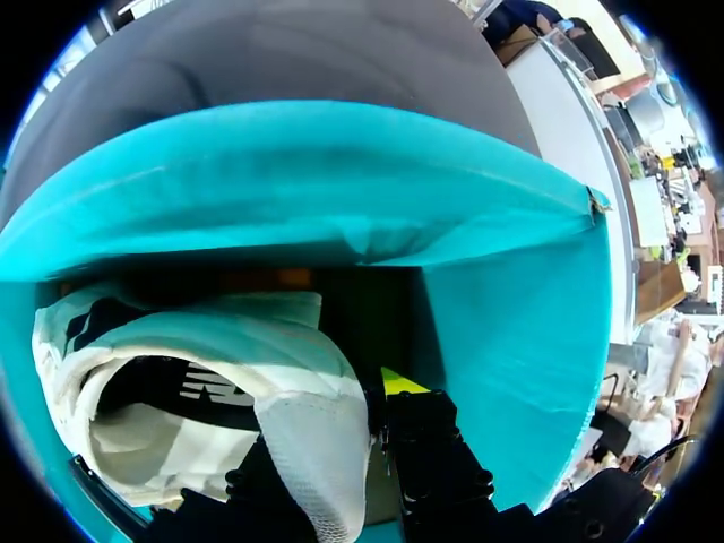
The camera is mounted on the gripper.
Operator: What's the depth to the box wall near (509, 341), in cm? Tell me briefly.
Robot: It's about 7.9 cm away.
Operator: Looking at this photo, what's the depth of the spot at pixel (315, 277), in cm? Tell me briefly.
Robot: Its depth is about 15.4 cm.
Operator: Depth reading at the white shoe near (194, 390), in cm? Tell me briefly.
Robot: 9.7 cm, roughly.
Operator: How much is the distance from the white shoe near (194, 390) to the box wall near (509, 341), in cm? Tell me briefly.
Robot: Approximately 15.6 cm.
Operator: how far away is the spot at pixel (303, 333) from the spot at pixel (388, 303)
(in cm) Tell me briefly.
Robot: 9.0 cm or so.
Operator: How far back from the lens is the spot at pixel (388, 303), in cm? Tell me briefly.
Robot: Close to 16.6 cm.
